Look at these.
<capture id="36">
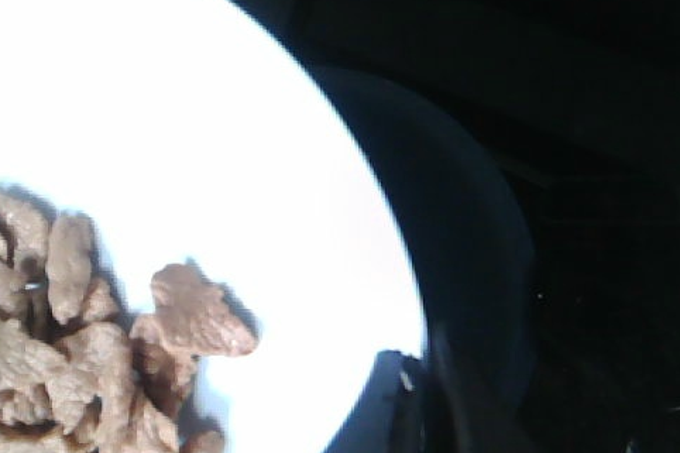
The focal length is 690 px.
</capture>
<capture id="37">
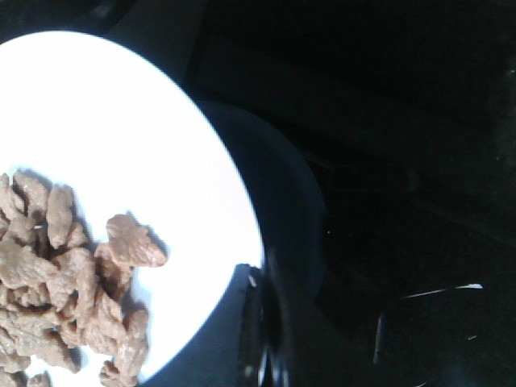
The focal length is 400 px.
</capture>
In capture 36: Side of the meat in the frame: left.
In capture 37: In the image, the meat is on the left.
